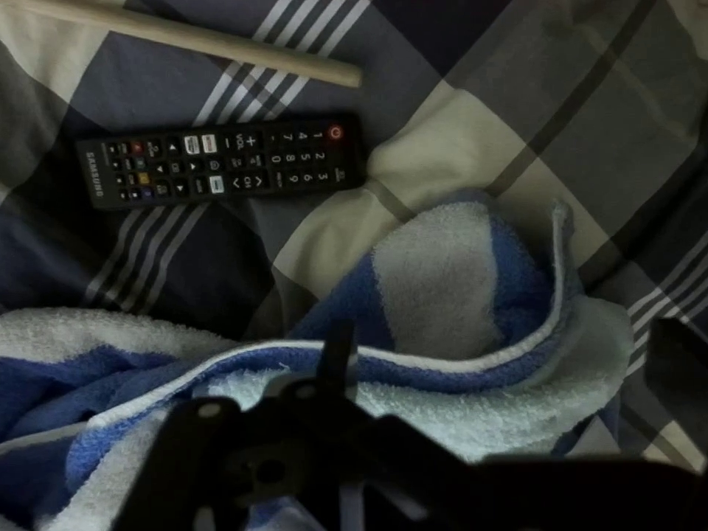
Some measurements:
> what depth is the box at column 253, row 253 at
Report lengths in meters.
Not in view.
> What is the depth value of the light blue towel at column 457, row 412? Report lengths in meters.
0.241
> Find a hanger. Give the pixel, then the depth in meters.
No hanger in this image.
